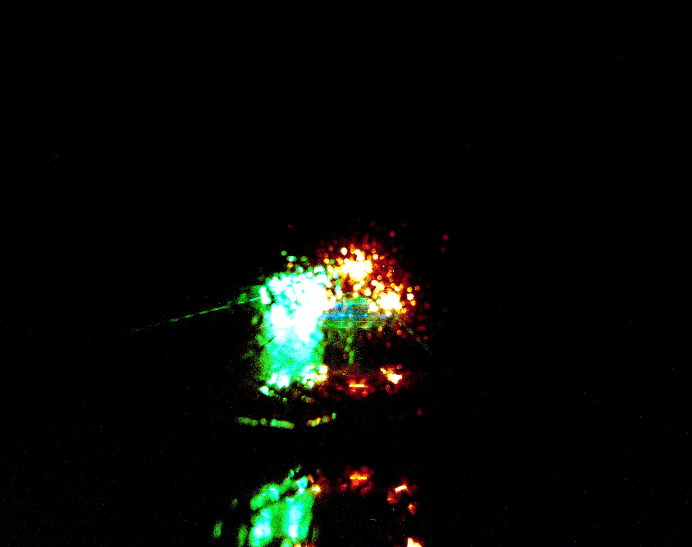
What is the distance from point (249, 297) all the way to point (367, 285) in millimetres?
11237

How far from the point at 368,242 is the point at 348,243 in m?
0.44

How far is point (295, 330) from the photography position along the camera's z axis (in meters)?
7.05

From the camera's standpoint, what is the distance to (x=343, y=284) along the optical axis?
540 centimetres

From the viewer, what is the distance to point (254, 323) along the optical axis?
8.07 meters

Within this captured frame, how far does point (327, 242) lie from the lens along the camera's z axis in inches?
214

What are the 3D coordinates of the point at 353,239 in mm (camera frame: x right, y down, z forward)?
(56, -673, 5479)

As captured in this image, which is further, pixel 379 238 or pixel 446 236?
pixel 446 236

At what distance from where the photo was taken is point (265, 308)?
36.0 feet

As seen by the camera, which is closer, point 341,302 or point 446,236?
point 341,302

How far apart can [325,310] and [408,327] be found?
9.75 feet

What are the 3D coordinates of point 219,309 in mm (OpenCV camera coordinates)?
(-5551, 1549, 10904)

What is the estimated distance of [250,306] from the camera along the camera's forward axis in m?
11.7

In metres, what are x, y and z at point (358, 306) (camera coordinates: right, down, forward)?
(0.16, 0.70, 5.34)

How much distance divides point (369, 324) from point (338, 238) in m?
1.86

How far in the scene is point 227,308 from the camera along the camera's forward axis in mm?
11159

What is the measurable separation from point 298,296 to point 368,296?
10.4 metres

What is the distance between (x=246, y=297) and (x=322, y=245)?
35.0ft

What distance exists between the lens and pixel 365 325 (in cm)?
521

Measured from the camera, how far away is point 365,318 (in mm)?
5325
